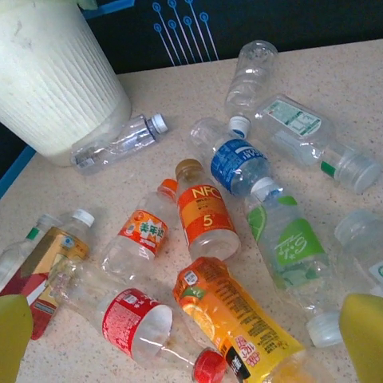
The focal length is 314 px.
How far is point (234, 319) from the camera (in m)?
0.273
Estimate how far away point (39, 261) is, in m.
0.408
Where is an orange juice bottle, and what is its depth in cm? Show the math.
Location: (242, 323)
Opposite edges: (225, 357), (268, 316)
Apparent size = sqrt((268 - 225)^2 + (357 - 316)^2) = 59 px
Real size: about 5.2 cm
Depth = focal length * real size / apparent size = 314 * 5.2 / 59 = 27.7 cm
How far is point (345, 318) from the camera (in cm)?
9.1
